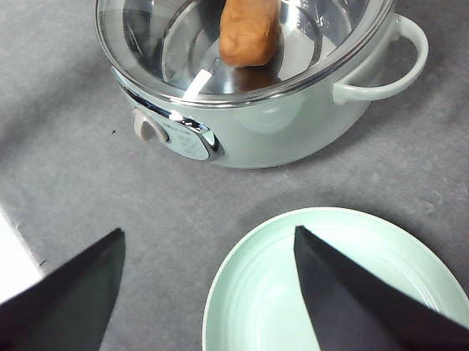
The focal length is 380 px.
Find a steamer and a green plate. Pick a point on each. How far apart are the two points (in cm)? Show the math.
Steamer: pixel (268, 109), depth ≈ 26.6 cm
Green plate: pixel (268, 285), depth ≈ 32.9 cm
Gap in the image plane ≈ 14.6 cm
Depth gap = 32.9 - 26.6 = 6.3 cm
Distance = √(gap in the image plane² + depth gap²) = √(14.6² + 6.3²) = 15.9 cm
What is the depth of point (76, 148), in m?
0.447
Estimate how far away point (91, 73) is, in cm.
49.0
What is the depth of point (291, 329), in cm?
31.3
